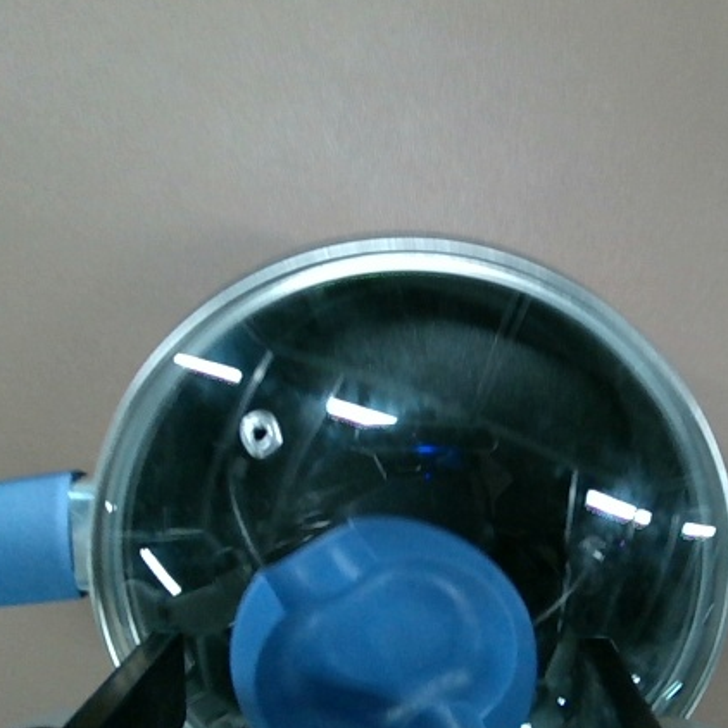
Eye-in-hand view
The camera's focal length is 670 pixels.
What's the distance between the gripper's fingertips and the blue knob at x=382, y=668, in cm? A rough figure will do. roughly 3 cm
